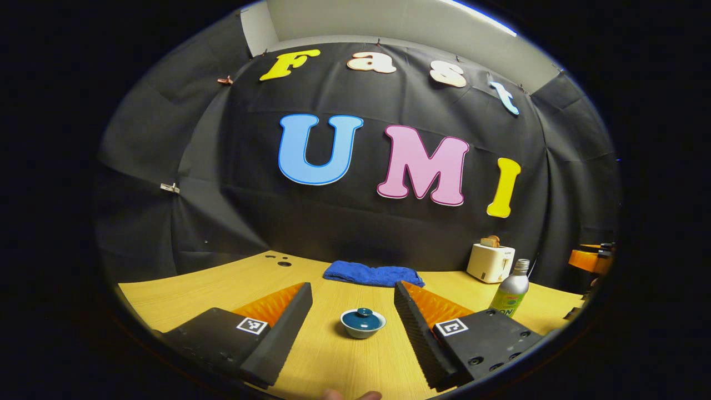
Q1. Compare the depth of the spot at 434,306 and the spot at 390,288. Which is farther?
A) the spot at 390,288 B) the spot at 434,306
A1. A)

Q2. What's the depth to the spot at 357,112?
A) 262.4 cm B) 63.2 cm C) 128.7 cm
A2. B)

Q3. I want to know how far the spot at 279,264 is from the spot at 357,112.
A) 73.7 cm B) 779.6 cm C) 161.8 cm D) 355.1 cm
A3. A)

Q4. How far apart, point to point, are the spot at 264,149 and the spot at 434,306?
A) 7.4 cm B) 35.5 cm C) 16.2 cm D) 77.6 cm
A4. D)

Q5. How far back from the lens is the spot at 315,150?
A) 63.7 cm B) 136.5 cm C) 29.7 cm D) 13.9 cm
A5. A)

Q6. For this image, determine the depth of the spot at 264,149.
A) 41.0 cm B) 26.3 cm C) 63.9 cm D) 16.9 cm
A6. C)

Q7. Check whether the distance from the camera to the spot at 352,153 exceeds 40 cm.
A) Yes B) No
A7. A)

